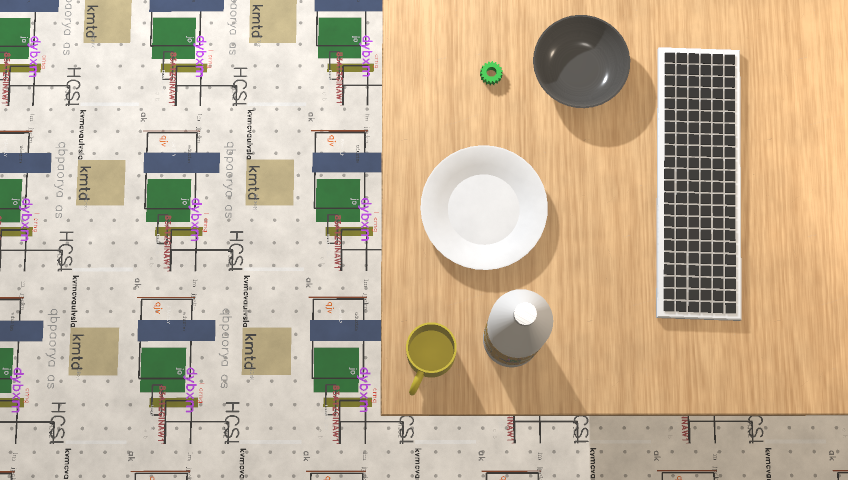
Distance (the keyboard at pixel (698, 184), the bowl at pixel (581, 61)):
0.27 m.
depth at point (119, 116):
2.96 m.
depth at the gear at pixel (494, 68):
2.20 m.
the plate at pixel (484, 207) depth value:
2.17 m.
point (691, 86) distance from lens:
2.20 m.
point (541, 200) observed depth:
2.16 m.
camera depth of the bowl at pixel (581, 61):
2.22 m.
